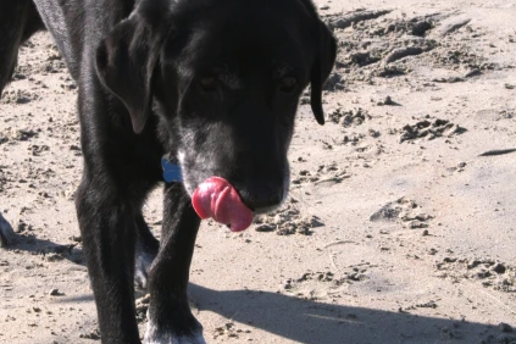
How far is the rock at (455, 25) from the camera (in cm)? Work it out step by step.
Edge pixels: (435, 34), (470, 18)
Actual size ≈ 18.8 cm
Size in pixels = √((470 - 435)² + (34 - 18)²) = 38 px
Focal length ≈ 1260 px
Distance = focal length · actual size / size in pixels = 1260 · 18.8 / 38 = 623.4 cm
